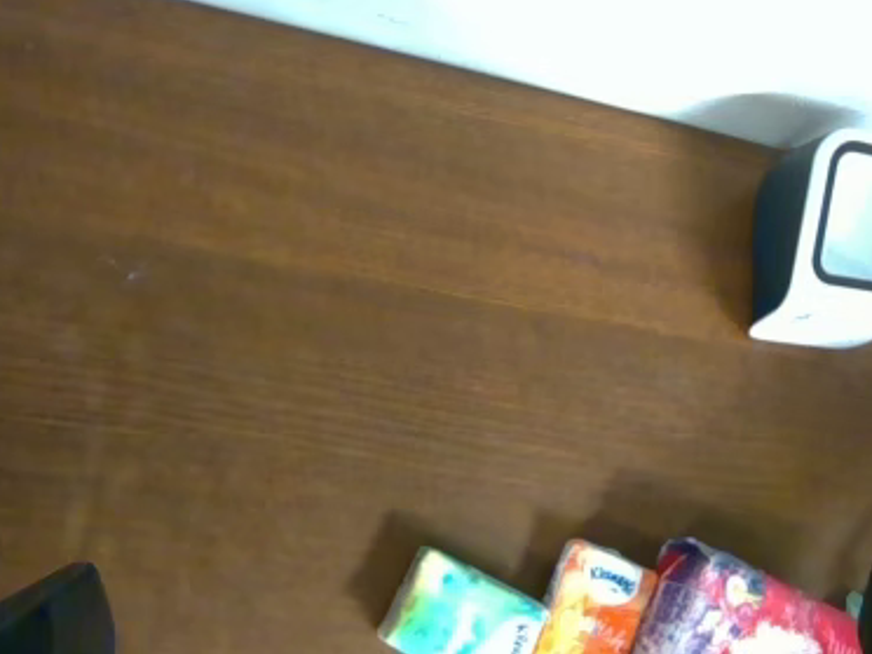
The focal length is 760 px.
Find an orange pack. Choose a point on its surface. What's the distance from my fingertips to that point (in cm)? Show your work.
Where the fingertips would meet: at (485, 601), depth ~ 9.5 cm
Orange pack: at (601, 587), depth ~ 42.2 cm
Forward = object depth - fingertip depth = 42.2 - 9.5 = 32.7 cm
Right of the fingertips ~ 6.1 cm
Down from the fingertips ~ 10.8 cm
Straight-line distance = sqrt(forward**2 + right**2 + down**2) = sqrt(32.7**2 + 6.1**2 + 10.8**2) = 35.0 cm
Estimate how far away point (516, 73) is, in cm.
49.2
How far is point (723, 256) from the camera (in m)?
0.514
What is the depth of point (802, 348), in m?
0.517
